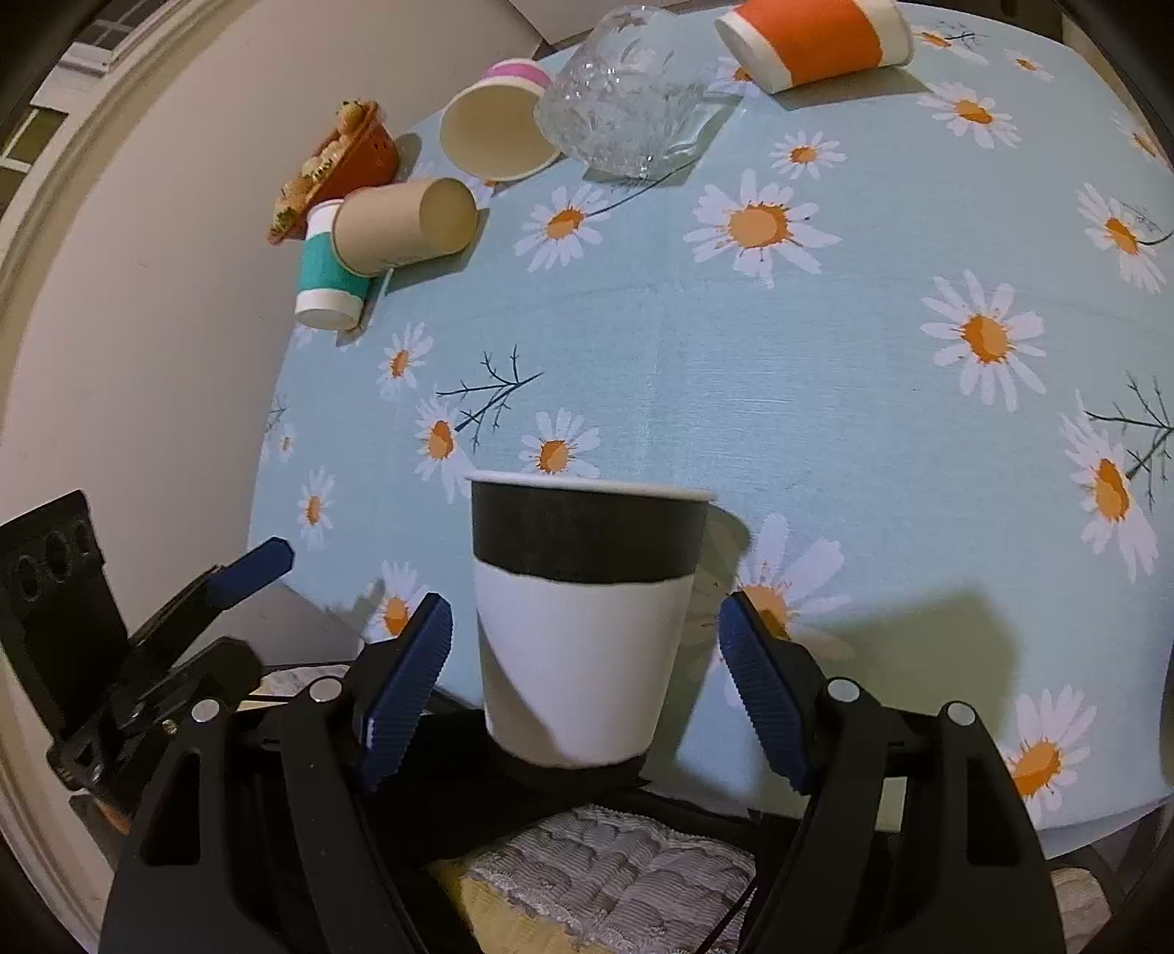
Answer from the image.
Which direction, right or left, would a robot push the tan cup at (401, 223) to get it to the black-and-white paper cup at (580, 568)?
right
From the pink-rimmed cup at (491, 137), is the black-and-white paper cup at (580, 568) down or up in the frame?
down
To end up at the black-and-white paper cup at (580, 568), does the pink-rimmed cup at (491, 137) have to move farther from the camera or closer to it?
closer
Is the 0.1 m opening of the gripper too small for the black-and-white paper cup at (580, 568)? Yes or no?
no
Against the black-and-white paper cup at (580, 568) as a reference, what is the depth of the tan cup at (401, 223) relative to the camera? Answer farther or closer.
farther
